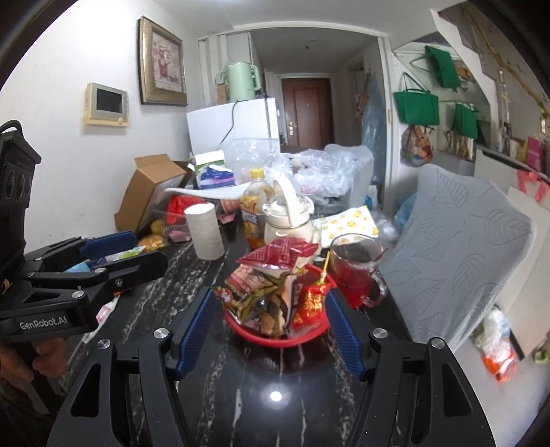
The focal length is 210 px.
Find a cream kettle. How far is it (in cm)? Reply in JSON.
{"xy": [287, 211], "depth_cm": 36.3}
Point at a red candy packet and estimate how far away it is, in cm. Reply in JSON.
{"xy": [281, 255], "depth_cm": 27.1}
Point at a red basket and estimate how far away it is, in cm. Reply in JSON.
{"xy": [321, 326], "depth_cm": 25.3}
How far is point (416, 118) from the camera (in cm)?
132.4
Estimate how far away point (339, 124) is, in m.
3.219
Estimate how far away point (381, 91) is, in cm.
154.1
